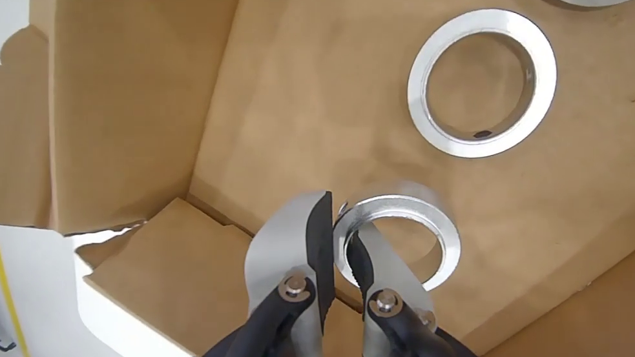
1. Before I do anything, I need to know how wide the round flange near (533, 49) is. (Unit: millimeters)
49 millimeters
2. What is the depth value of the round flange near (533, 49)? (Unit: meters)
0.096 meters
